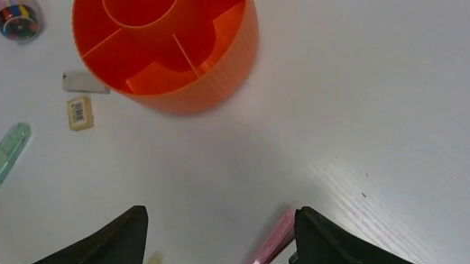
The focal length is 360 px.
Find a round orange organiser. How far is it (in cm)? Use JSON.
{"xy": [164, 21], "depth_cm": 25.0}
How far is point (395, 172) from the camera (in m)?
0.31
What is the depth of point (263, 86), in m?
0.34
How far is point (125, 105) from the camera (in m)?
0.38
